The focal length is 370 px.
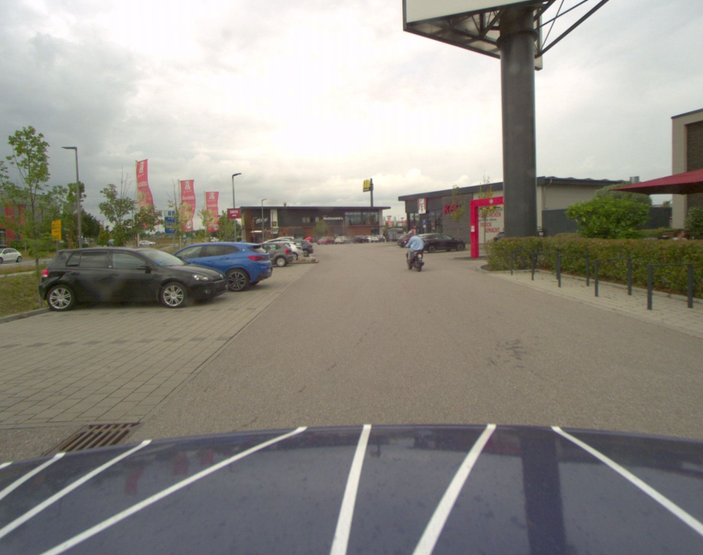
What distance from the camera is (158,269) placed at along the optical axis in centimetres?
892

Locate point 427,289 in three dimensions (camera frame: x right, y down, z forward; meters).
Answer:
(2.26, 0.31, 10.75)

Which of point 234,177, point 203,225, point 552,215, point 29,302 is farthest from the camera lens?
point 203,225

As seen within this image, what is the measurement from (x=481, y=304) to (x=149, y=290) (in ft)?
26.2

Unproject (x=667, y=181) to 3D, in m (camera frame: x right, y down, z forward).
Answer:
(9.69, -2.94, 10.55)

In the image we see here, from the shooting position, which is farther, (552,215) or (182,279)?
(552,215)

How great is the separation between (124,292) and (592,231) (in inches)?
500

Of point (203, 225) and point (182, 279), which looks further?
point (203, 225)

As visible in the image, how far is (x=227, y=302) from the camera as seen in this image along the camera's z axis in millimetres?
10356

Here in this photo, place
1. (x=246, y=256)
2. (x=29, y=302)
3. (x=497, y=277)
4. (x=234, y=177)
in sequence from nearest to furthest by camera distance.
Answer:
(x=246, y=256) < (x=497, y=277) < (x=29, y=302) < (x=234, y=177)

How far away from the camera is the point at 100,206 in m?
18.0

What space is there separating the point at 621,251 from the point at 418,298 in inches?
199

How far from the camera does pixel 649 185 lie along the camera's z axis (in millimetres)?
10710

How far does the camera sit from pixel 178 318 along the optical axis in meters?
8.35

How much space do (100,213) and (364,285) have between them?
46.8 ft

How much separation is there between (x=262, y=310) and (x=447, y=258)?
53.8 feet

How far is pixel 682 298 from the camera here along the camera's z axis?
7.27 m

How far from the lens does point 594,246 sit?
9.60m

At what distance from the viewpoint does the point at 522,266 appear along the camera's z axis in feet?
41.2

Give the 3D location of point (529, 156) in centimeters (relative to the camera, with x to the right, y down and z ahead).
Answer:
(667, -450, 1303)

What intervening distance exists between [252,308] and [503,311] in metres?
5.76

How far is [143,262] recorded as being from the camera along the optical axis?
29.2 feet

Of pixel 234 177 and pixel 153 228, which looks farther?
pixel 234 177
